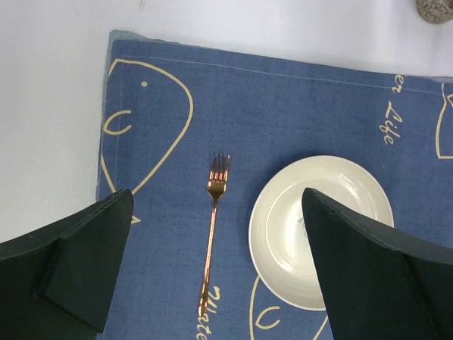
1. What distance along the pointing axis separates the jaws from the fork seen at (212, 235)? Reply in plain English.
Ignoring sideways offset, the fork seen at (212, 235) is ahead of the fingertips along the approach axis by 3.5 inches.
